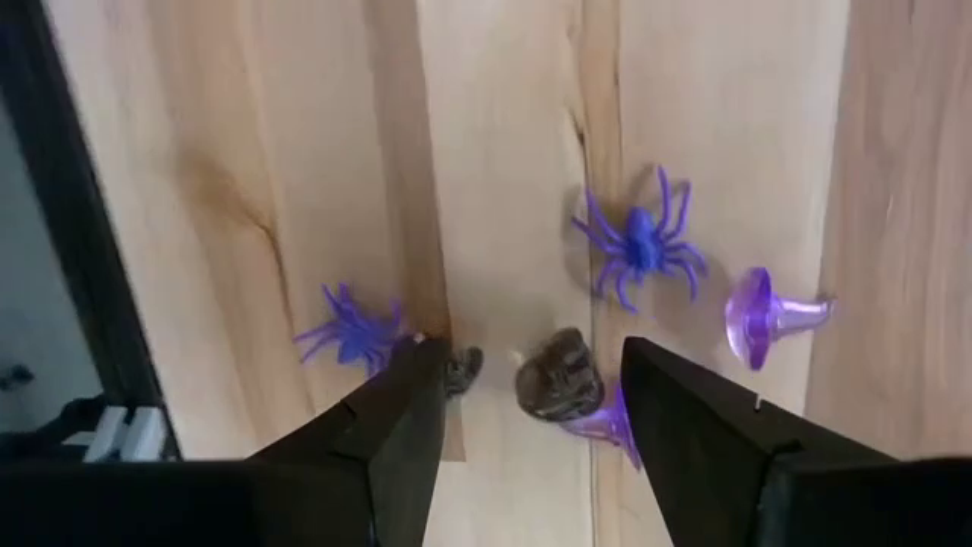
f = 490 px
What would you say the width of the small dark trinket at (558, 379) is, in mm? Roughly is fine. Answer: Around 22 millimeters across.
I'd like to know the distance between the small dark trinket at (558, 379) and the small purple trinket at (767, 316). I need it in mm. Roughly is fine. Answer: I'd say 51 millimeters.
